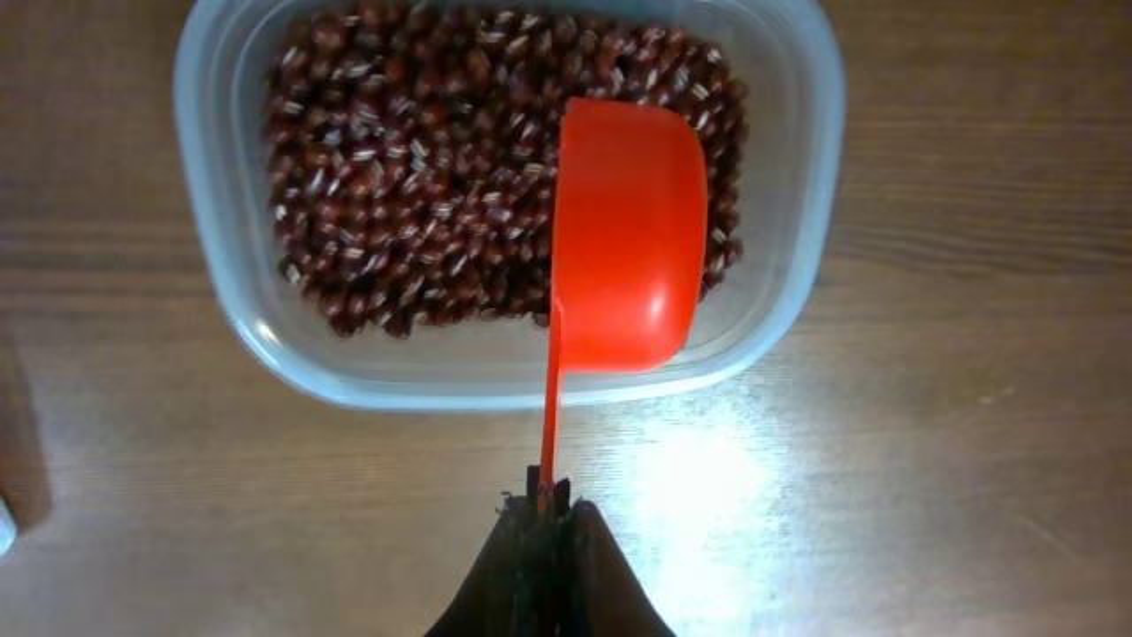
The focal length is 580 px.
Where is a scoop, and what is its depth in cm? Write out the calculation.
Pixel: (630, 195)
Opposite edges: (550, 291), (695, 301)
Size in pixels = √((695 - 550)² + (301 - 291)²) = 145 px
Real size ≈ 2.6 cm
Distance = focal length · real size / size in pixels = 580 · 2.6 / 145 = 10.4 cm
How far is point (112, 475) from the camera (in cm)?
23.9
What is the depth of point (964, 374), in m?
0.271
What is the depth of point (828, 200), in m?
0.152
